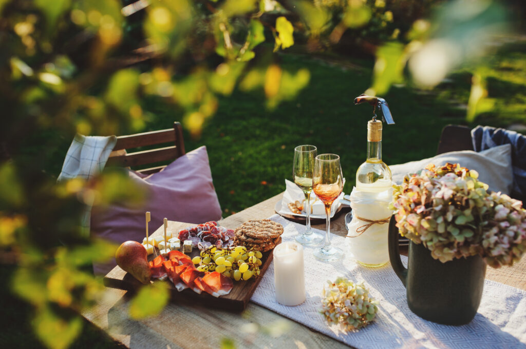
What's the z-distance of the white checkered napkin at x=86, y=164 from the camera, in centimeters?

Estimated at 169.2 cm.

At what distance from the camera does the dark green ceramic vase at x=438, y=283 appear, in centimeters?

Roughly 103.3 cm from the viewpoint.

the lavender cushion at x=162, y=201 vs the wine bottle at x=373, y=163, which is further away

I think the lavender cushion.

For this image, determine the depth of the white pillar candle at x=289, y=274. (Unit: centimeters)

About 111.4 cm from the camera.

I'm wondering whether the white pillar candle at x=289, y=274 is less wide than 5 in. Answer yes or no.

Yes.

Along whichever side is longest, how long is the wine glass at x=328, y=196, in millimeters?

It measures roughly 224 mm.

